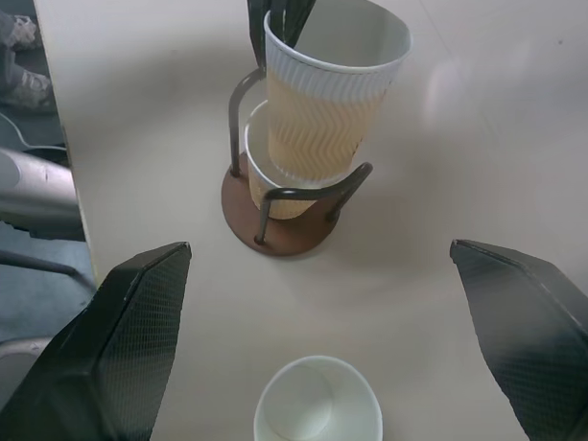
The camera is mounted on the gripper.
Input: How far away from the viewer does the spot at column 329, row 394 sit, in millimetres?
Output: Approx. 281 mm.
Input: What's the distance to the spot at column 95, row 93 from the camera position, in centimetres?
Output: Approx. 34.4 cm.
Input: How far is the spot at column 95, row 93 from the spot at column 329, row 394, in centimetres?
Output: Approx. 33.1 cm.
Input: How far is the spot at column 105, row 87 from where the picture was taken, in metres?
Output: Approx. 0.347 m.
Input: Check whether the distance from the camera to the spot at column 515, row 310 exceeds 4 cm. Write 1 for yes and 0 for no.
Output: 1
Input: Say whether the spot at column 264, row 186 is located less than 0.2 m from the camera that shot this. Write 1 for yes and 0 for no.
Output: 0
